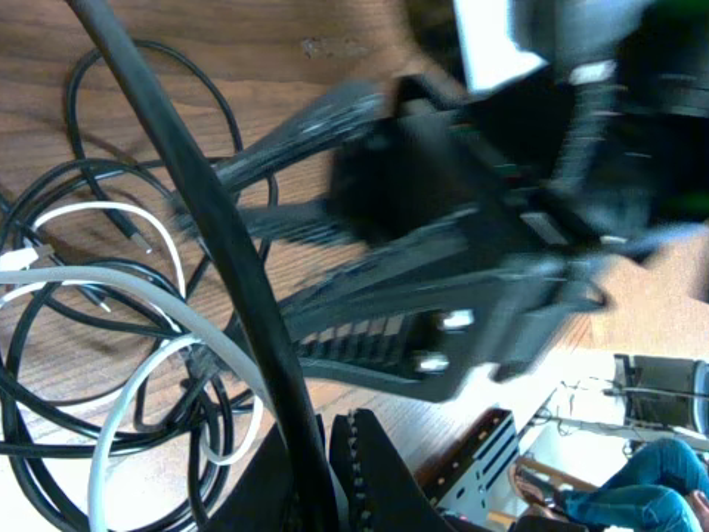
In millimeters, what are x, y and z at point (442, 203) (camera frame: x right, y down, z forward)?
(23, -17, 131)

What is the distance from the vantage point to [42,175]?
0.831ft

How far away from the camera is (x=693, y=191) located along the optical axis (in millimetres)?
153

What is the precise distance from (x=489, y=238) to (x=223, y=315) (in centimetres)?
25.4

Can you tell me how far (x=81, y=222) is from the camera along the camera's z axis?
0.268 meters

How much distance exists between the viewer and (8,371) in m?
0.229

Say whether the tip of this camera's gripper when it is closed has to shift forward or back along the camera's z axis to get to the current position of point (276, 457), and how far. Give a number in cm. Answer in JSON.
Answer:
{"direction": "back", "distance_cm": 2.3}

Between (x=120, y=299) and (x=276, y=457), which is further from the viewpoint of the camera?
(x=120, y=299)

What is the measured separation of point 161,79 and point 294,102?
0.367 feet

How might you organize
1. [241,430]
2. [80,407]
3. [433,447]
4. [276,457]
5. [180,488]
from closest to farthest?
[276,457], [80,407], [180,488], [241,430], [433,447]

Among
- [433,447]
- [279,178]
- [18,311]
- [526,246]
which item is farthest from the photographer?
[433,447]

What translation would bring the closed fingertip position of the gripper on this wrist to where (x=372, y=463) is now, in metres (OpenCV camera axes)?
(0.009, -0.005, -0.025)

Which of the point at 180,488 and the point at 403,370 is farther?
the point at 180,488

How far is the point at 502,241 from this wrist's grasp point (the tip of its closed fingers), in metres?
0.059

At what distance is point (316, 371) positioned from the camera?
0.444 feet

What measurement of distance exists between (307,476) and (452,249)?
2.53 inches

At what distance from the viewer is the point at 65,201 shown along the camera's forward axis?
26.2 centimetres

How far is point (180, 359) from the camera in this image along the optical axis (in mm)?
308

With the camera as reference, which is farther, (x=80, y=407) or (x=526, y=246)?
(x=80, y=407)

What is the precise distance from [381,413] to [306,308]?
0.358 meters

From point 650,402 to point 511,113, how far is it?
3204 mm

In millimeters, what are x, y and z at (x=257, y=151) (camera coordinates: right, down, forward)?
(-32, -38, 158)

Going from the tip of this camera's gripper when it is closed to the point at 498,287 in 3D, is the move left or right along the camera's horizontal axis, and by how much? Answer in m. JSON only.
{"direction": "right", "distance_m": 0.040}

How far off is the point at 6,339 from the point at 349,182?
0.202 meters

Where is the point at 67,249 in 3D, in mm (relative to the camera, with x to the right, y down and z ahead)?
(-162, -10, 261)

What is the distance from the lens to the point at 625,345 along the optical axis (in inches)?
32.86

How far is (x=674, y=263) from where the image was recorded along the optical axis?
0.748m
